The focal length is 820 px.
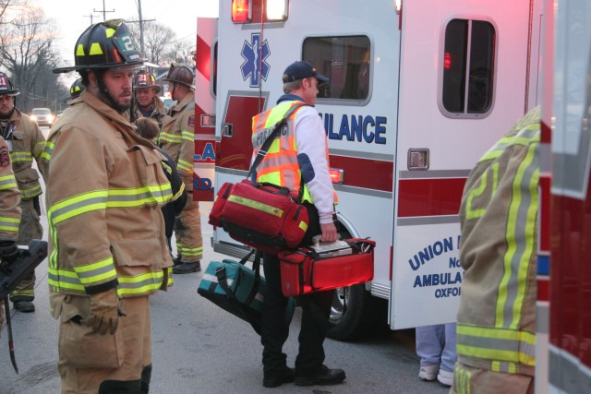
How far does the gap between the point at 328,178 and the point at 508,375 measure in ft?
9.08

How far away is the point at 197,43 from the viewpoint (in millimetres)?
7891

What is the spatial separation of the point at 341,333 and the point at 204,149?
9.02 feet

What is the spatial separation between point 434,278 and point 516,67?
1.50 metres

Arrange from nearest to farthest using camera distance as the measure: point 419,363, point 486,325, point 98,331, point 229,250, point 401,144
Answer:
1. point 486,325
2. point 98,331
3. point 401,144
4. point 419,363
5. point 229,250

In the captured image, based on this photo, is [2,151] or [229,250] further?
[229,250]

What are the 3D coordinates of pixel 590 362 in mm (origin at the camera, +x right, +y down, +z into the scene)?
(572, 320, 1584)

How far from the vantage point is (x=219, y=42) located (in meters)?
6.77

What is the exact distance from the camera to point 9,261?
15.1 ft

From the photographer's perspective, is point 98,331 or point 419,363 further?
point 419,363

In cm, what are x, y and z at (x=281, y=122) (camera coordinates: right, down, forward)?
(-9, -45, 489)

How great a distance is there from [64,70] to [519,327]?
8.09 feet

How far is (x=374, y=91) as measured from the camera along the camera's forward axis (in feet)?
17.4

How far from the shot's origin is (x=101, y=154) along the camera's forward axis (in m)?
3.18

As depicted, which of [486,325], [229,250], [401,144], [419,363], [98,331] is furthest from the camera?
[229,250]

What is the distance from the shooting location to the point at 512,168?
6.96 feet

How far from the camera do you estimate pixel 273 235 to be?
473cm

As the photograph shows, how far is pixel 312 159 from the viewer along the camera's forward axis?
4777 mm

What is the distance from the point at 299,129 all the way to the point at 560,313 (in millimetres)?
3304

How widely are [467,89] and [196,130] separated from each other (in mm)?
3437

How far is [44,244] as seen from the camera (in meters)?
4.43

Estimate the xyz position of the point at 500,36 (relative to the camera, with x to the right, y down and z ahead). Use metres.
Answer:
(1.29, -1.02, 5.17)
